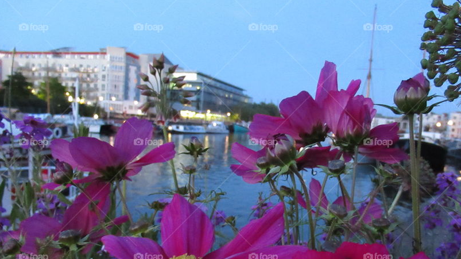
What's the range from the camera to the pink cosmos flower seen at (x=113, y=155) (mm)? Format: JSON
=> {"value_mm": 258}
